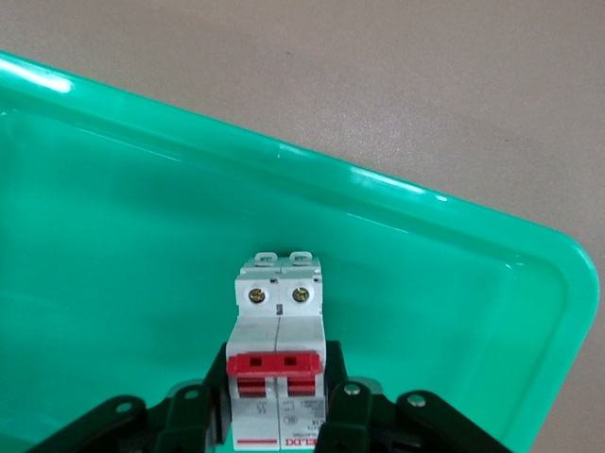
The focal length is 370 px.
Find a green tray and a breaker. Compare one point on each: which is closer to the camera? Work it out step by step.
Green tray: at (558, 283), depth ≈ 17.1 cm
Breaker: at (279, 364), depth ≈ 13.3 cm
Comparison: 13.3 < 17.1
Closer: breaker
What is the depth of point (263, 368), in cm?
13.2
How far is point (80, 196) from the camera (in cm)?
18.8
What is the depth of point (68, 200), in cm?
18.8
